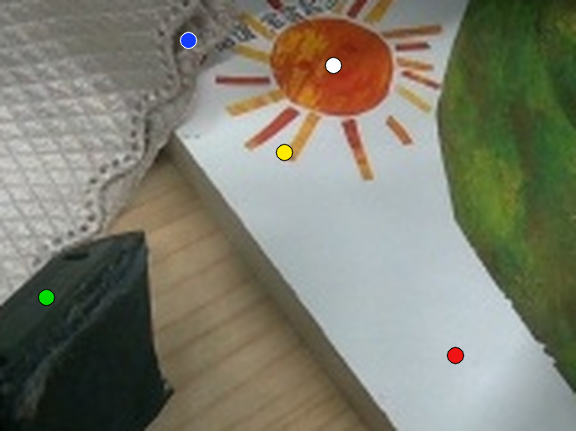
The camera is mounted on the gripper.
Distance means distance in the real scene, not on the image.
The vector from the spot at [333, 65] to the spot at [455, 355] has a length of 2.2in.
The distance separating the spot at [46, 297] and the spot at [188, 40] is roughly 2.3in.
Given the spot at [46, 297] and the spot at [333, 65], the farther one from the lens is the spot at [333, 65].
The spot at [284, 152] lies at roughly 4.4in from the camera.
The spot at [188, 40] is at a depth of 4.5in.
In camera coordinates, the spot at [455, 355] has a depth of 3.8in.
